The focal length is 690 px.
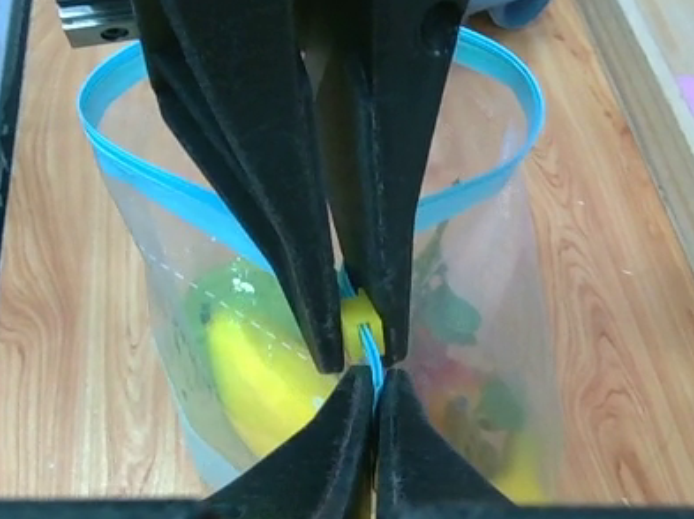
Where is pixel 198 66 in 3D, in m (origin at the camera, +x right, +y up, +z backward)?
(-0.022, 0.029, -0.109)

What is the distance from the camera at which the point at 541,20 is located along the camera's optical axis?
61.8cm

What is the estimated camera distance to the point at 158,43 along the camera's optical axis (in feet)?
0.460

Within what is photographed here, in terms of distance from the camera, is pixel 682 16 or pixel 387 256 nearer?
pixel 387 256

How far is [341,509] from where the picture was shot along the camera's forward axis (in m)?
0.075

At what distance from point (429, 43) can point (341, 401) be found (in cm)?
6.4

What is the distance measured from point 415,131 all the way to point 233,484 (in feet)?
0.236

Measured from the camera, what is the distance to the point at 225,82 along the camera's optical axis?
11.0cm

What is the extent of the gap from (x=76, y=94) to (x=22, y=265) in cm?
15.1

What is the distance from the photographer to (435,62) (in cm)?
12.0

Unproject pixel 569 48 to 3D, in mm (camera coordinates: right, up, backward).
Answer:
(196, 186, -599)

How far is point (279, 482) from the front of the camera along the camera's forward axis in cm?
8.4

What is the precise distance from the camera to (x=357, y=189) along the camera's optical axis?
13.6 centimetres

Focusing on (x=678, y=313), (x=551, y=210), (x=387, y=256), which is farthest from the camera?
(x=551, y=210)

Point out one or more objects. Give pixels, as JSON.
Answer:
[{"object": "zipper", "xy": [534, 112]}]

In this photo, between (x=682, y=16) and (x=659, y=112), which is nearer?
(x=659, y=112)

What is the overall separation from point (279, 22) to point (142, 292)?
0.359 metres

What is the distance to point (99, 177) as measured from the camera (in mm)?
487
